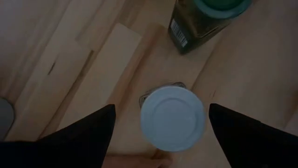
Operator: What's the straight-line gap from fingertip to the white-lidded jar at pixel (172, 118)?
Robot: 1.5 cm
